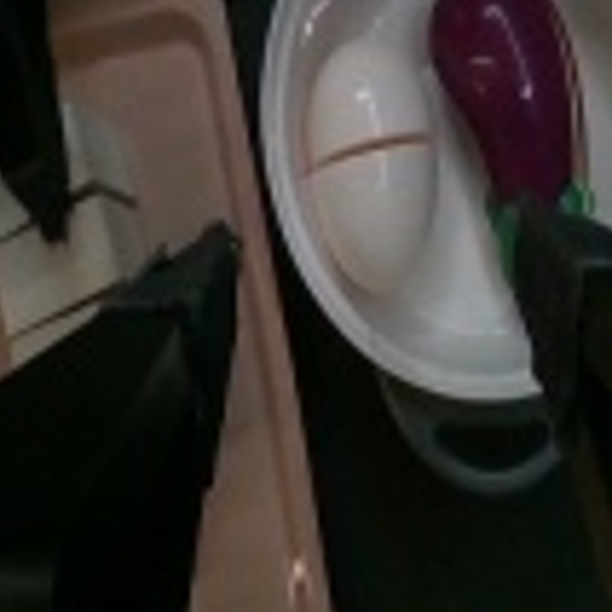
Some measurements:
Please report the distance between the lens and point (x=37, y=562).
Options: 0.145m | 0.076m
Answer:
0.076m
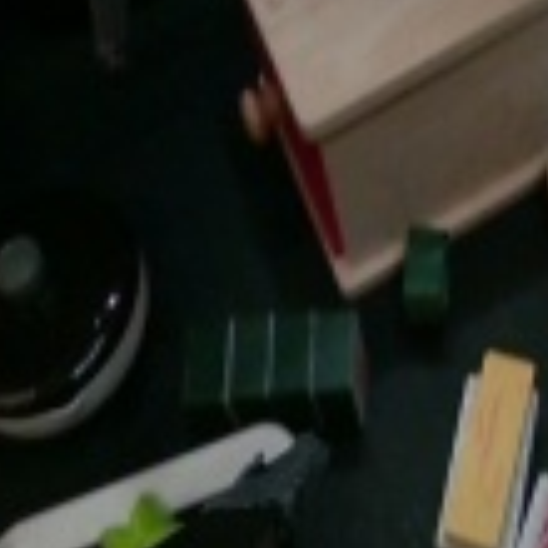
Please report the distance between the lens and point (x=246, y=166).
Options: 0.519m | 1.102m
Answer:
0.519m
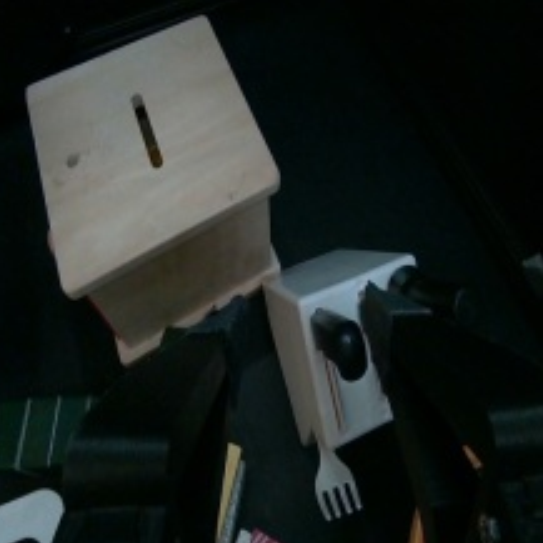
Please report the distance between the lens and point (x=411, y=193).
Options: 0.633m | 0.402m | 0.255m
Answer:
0.402m
